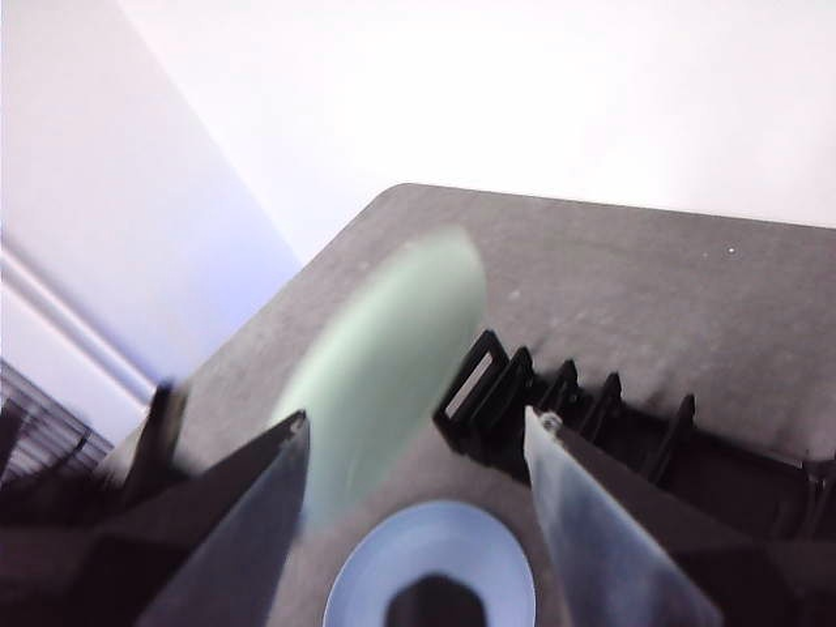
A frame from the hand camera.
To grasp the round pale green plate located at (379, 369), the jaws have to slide left.
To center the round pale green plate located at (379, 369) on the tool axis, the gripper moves 0.027 m left and 0.072 m down.
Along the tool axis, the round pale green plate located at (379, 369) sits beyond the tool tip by 0.182 m.
